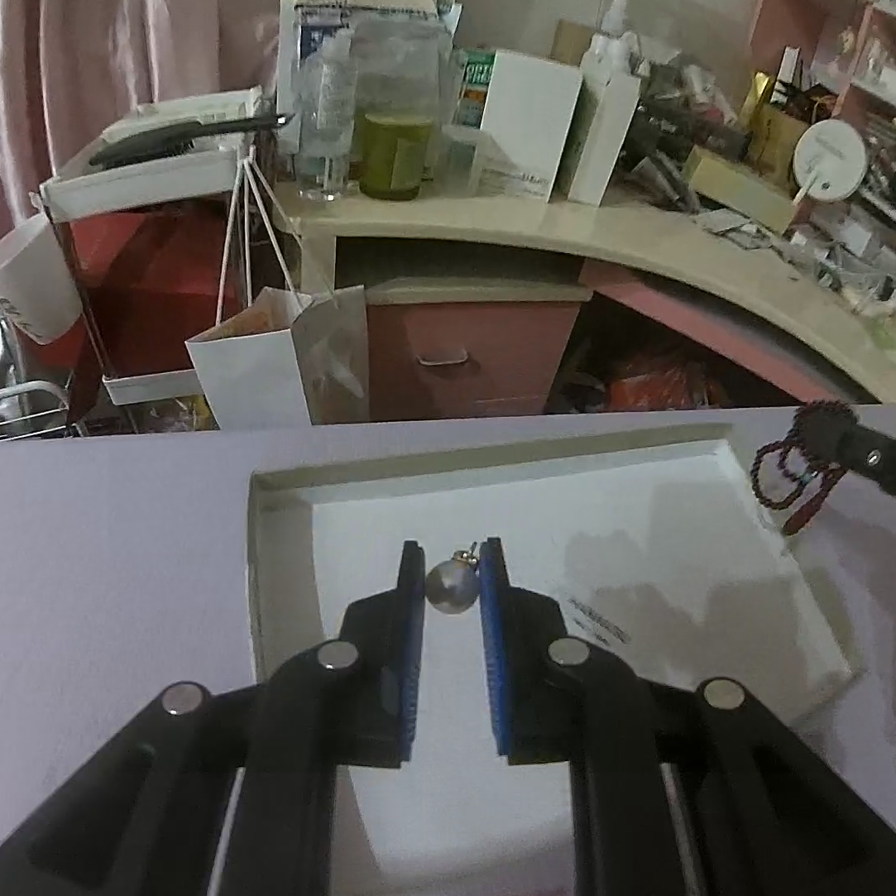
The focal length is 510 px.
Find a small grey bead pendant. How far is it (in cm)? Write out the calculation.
Location: (449, 587)
Edges: (449, 558), (455, 614)
Apparent span = sqrt((455 - 449)^2 + (614 - 558)^2) = 56 px
Real span: about 1.4 cm
Distance = focal length * real span / apparent span = 510 * 1.4 / 56 = 12.8 cm
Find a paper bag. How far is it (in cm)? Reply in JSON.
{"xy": [281, 364], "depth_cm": 47.4}
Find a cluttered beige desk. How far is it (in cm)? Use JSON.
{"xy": [620, 241], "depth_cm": 57.8}
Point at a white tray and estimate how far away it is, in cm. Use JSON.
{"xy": [687, 529], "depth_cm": 27.2}
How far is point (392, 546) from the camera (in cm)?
23.9
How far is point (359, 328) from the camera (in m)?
0.556
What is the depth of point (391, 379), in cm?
67.5
